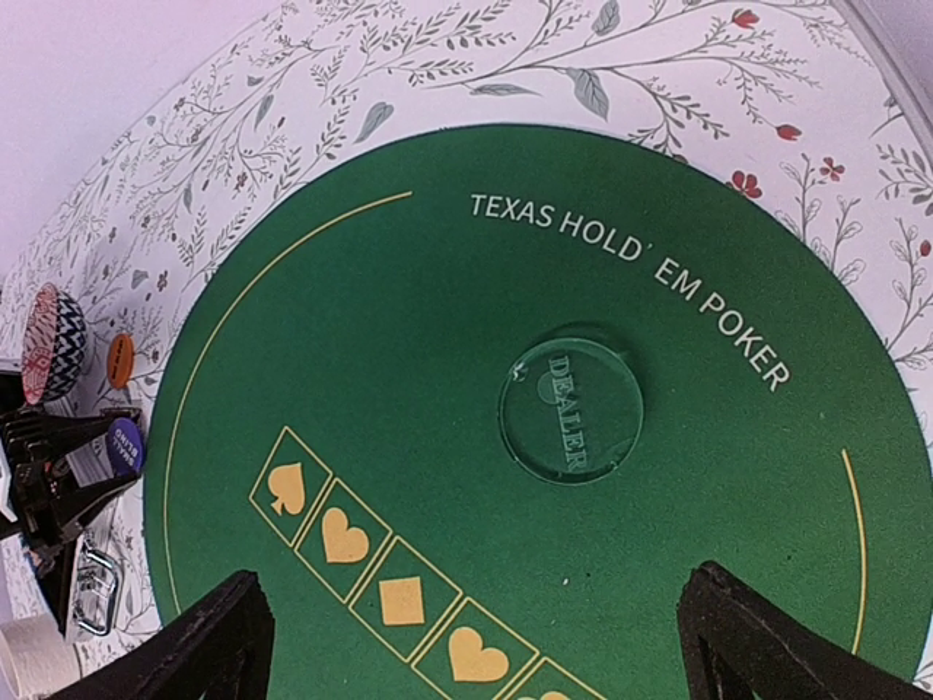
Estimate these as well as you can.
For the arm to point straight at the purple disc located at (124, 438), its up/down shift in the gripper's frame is 11 centimetres down.
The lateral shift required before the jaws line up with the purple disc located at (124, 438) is 27 centimetres left.
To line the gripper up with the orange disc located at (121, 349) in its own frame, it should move 30 centimetres left and 7 centimetres down.
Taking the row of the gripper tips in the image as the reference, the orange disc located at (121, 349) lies above it.
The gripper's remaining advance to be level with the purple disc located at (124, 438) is 20 centimetres.
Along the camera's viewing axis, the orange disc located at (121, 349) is 35 centimetres out.
